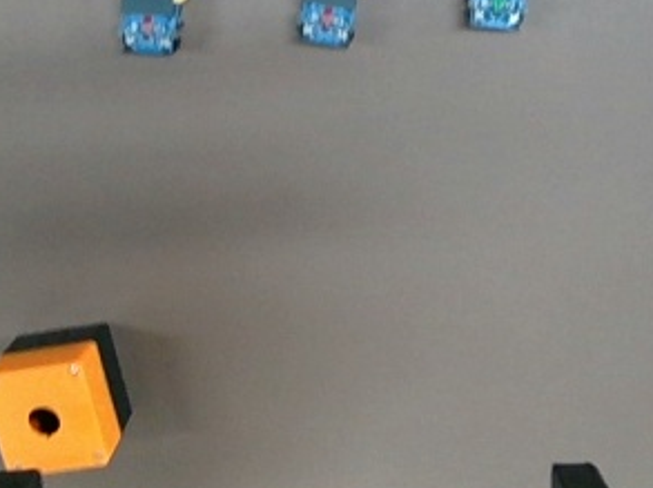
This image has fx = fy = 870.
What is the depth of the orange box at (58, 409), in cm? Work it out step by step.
Physical size ~ 9.9 cm
Opposite edges: (37, 334), (75, 469)
Apparent size = sqrt((75 - 37)**2 + (469 - 334)**2) = 140 px
Depth = focal length * physical size / apparent size = 870 * 9.9 / 140 = 61.5 cm
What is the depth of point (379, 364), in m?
0.627
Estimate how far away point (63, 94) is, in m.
0.581
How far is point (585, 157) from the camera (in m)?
0.584
